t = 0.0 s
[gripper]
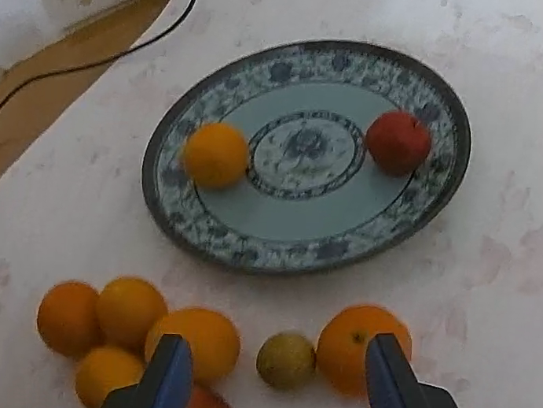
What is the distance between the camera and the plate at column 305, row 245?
~22.4 cm
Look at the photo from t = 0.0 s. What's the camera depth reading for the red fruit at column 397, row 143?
~22.3 cm
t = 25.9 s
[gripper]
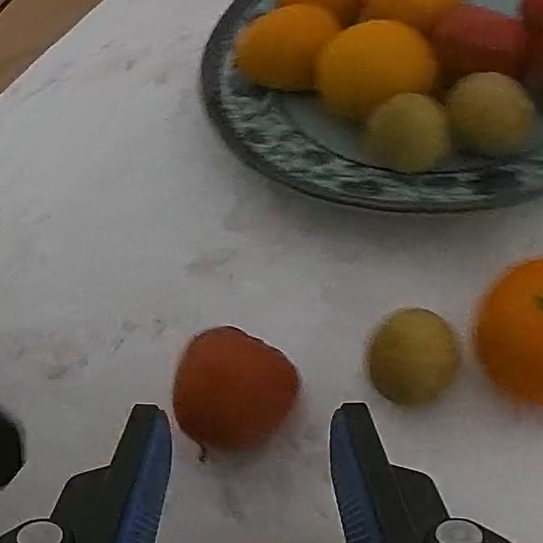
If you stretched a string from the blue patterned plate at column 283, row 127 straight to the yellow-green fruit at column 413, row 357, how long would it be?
~10.4 cm
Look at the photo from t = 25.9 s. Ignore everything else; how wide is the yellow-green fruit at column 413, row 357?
~2.2 cm
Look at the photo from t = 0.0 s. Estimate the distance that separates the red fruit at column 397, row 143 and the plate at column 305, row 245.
~6.5 cm
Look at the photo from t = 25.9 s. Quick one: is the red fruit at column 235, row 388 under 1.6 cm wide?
no
